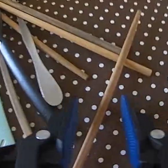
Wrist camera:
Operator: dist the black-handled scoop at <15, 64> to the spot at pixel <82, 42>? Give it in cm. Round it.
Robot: Approximately 6 centimetres.
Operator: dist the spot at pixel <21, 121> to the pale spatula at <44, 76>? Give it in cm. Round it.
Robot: Approximately 4 centimetres.
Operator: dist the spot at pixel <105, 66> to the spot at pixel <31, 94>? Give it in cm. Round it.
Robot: Approximately 7 centimetres.
